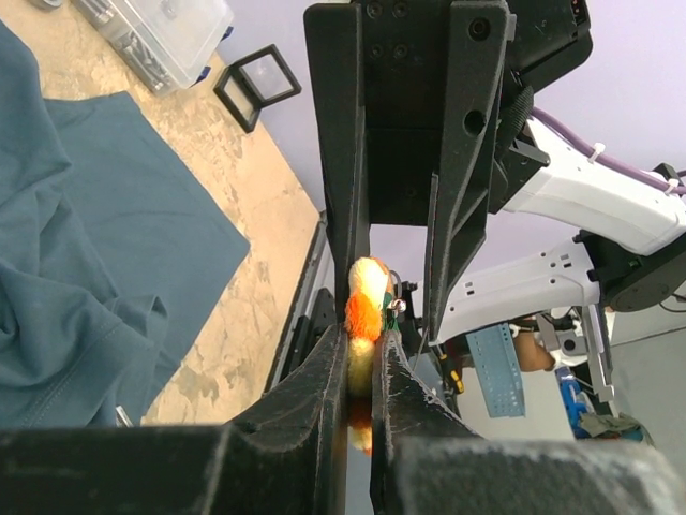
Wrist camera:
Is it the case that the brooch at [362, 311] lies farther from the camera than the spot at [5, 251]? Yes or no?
no
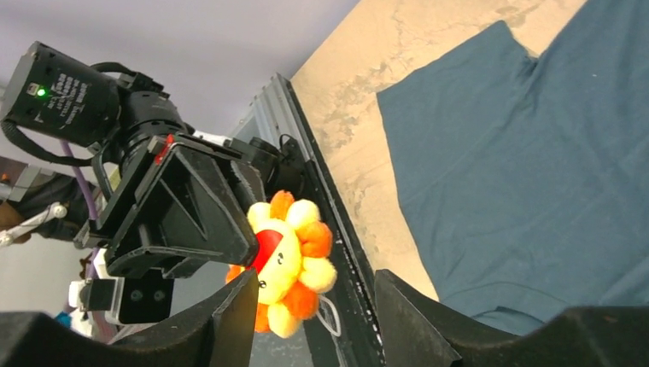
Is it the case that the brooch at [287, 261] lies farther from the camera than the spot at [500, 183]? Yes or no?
no
